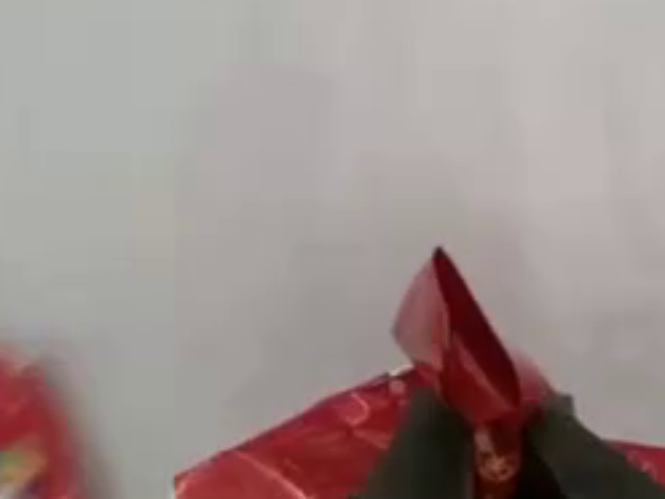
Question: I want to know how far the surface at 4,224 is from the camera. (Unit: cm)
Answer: Its depth is about 22.1 cm.

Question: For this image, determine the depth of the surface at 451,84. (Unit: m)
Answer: Depth: 0.203 m.

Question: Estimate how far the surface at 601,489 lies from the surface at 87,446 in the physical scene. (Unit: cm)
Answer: Just about 16.8 cm.

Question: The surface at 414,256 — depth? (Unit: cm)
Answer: 20.5 cm.

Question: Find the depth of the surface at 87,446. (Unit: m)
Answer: About 0.217 m from the camera.

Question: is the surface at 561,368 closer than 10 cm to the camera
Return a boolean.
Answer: False

